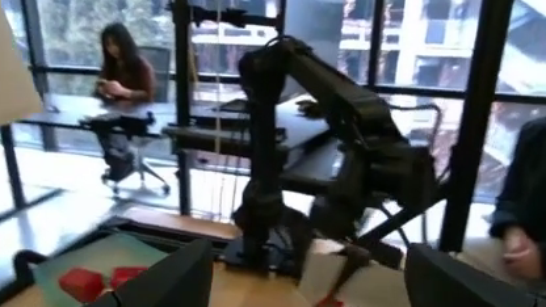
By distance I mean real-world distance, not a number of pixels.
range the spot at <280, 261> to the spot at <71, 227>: 7.9 feet
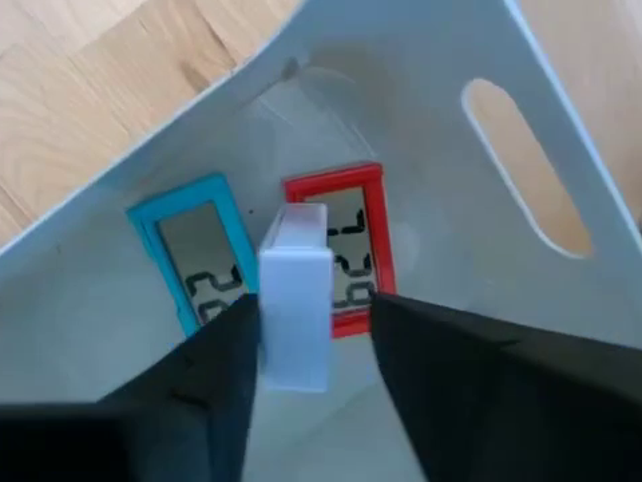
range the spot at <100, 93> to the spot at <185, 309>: 0.3 feet
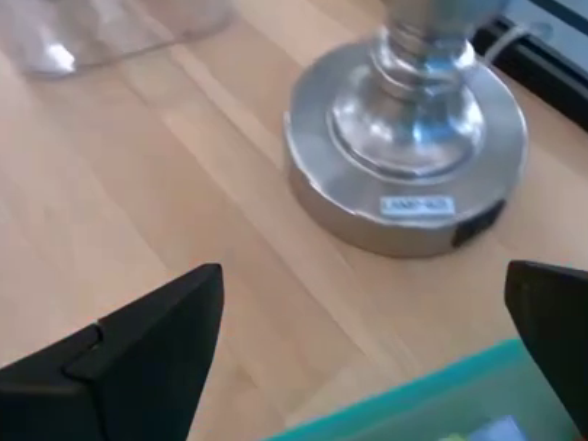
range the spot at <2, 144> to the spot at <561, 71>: 1.1 feet
